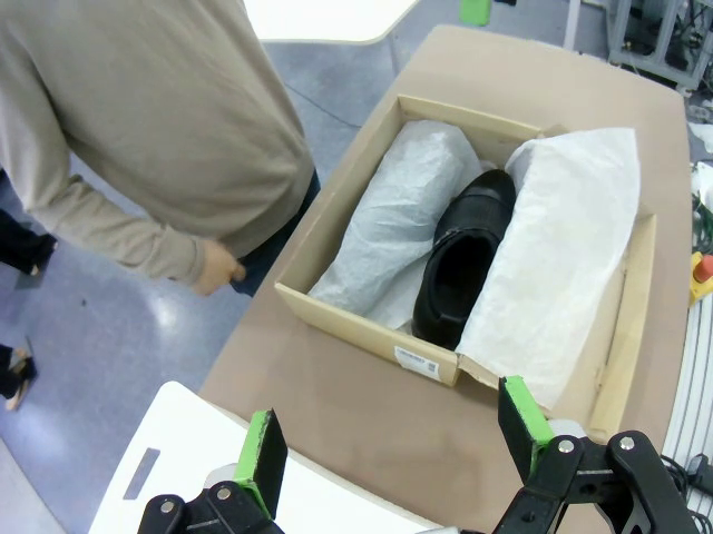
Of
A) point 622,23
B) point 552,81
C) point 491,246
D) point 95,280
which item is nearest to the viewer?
point 491,246

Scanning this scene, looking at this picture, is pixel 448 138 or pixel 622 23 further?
pixel 622 23

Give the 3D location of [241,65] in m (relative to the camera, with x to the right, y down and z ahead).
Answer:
(-0.173, -0.313, 0.535)

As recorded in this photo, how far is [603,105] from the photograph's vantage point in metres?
0.627

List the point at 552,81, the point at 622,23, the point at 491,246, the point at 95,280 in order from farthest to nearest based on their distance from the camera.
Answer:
1. the point at 95,280
2. the point at 622,23
3. the point at 552,81
4. the point at 491,246

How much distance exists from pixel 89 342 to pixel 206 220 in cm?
168.3

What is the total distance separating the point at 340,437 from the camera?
1.528 ft

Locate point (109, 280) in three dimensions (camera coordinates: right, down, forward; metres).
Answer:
(-1.354, 0.040, 1.937)

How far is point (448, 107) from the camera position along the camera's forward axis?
1.694ft

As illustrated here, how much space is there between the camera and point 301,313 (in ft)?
1.618

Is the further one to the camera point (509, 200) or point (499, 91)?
point (499, 91)

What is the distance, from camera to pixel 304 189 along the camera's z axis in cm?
80.1

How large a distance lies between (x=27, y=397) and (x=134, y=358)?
93.3 centimetres

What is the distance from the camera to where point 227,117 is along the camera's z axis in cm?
54.9

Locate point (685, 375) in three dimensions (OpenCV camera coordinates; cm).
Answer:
(56.3, 17.5, 51.3)

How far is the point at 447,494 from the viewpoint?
0.412 metres

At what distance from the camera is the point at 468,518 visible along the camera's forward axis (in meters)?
0.394

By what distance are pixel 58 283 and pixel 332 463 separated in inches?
95.14

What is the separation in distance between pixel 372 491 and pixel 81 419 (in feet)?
6.202

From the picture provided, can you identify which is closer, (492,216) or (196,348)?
(492,216)

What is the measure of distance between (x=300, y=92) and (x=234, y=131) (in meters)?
1.749

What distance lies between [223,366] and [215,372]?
1.5cm

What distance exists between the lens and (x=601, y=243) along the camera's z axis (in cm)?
42.9
